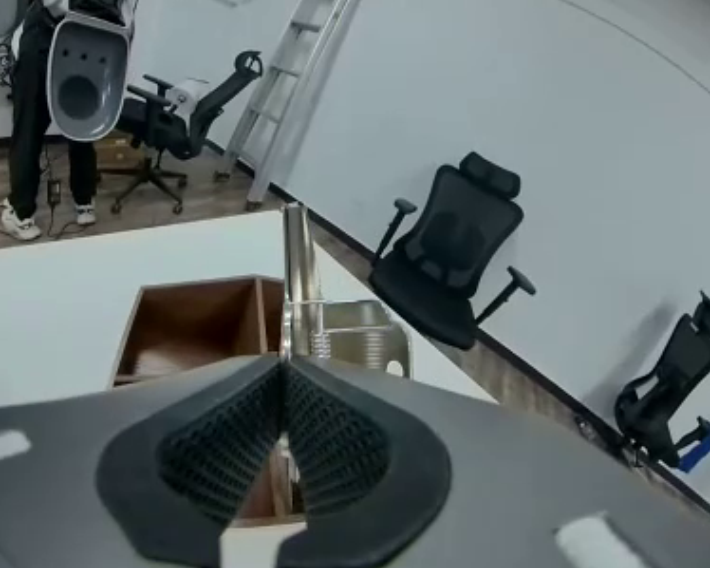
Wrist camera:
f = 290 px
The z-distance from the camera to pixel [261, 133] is 361 centimetres.
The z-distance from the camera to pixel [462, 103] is 286 centimetres.
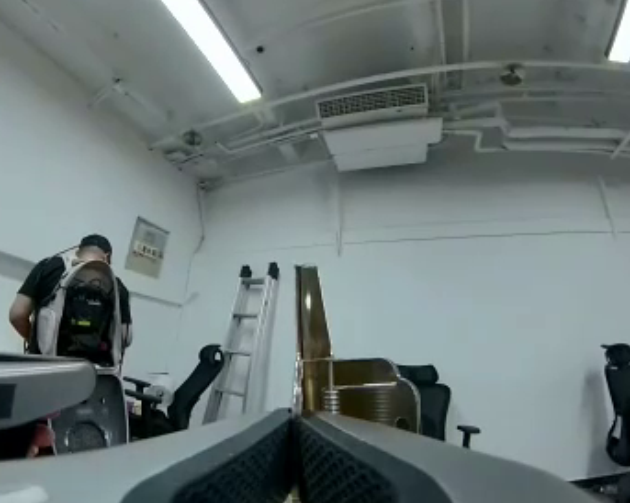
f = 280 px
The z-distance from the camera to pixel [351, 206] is 512 centimetres.
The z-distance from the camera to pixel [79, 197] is 349 centimetres.
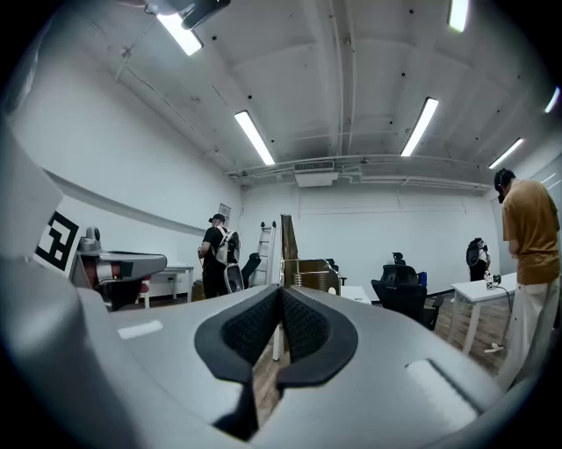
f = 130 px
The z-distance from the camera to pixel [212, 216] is 541 centimetres.
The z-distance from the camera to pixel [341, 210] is 557 centimetres.
